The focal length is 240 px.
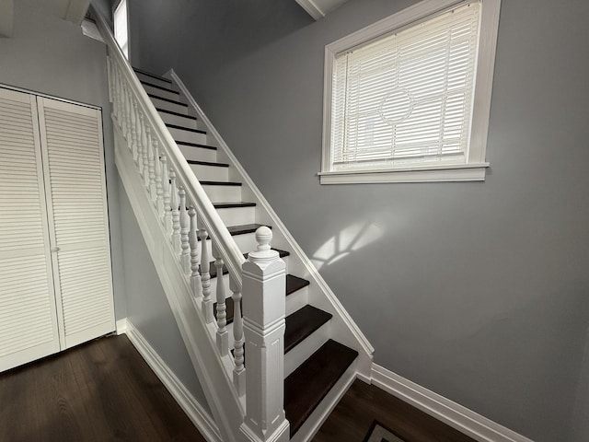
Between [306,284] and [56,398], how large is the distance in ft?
5.61

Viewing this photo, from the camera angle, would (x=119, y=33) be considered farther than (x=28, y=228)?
Yes

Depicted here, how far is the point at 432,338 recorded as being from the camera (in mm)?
1350

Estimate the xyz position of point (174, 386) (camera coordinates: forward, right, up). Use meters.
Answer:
(1.50, -0.77, -1.05)

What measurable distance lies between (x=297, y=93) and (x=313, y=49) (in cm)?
29

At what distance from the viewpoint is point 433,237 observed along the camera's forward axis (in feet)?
4.27

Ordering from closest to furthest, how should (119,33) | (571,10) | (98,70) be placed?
1. (571,10)
2. (98,70)
3. (119,33)

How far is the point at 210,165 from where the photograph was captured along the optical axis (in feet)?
7.17

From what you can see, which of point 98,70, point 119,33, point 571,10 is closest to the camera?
point 571,10

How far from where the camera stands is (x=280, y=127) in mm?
1919

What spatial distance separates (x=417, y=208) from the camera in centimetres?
134

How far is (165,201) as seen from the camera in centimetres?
138

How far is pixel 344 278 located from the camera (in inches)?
65.2

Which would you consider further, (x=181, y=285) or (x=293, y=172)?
(x=293, y=172)

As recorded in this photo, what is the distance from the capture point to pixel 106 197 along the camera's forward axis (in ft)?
6.47

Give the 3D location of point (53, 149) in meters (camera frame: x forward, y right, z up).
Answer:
(1.71, -1.74, 0.52)

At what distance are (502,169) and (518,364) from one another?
36.3 inches

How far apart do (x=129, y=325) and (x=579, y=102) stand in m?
3.19

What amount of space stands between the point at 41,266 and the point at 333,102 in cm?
239

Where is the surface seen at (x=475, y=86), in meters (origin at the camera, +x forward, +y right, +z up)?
(1.13, 0.87, 0.65)

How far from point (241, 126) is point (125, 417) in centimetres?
224

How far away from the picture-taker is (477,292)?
3.96 feet

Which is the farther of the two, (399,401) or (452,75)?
(399,401)
